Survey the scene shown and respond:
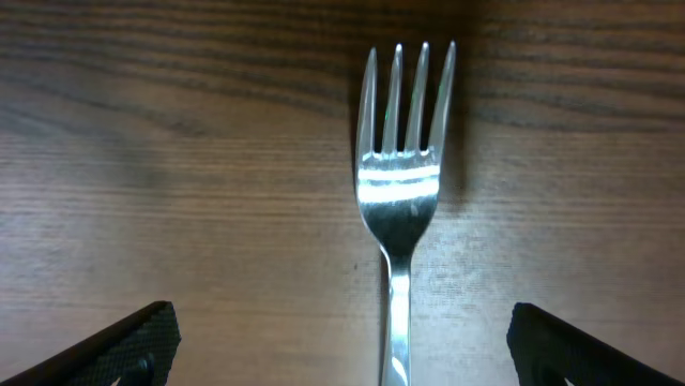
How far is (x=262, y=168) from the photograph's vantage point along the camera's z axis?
0.362 ft

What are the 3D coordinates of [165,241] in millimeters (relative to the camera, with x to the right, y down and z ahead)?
(-63, 18, 125)

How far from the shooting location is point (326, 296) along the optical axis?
0.13m

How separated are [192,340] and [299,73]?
0.399 ft

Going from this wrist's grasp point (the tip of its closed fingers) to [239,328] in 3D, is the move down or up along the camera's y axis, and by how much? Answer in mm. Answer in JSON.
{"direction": "down", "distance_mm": 22}

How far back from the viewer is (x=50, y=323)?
0.15 m

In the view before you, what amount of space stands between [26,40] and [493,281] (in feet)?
0.54

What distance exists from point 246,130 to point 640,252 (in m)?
0.14

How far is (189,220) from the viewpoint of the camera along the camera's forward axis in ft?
0.40

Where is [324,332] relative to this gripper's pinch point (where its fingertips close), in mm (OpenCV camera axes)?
(-6, 23, 48)

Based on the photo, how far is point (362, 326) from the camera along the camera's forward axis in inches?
5.54

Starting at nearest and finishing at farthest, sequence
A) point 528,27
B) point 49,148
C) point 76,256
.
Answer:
point 528,27 → point 49,148 → point 76,256

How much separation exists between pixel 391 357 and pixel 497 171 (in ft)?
0.29

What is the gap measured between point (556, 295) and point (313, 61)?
4.77 inches

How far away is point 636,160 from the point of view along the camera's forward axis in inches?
4.11

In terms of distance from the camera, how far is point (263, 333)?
5.70 inches

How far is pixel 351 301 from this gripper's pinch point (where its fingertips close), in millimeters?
41

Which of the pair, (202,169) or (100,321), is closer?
(202,169)

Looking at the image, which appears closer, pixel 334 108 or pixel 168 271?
pixel 334 108

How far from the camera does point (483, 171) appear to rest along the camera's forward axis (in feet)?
0.35

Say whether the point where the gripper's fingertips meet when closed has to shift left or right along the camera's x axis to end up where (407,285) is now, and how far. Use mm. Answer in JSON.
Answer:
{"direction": "right", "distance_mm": 24}

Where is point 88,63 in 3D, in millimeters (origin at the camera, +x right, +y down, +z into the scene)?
(-71, -36, 97)

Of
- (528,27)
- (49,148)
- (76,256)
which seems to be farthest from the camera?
(76,256)

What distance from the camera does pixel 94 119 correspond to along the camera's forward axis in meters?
0.10

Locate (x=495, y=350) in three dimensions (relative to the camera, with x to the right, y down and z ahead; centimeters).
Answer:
(6.5, 6.6, 14.4)

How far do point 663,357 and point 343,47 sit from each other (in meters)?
0.18

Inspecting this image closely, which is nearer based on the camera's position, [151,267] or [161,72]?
[161,72]
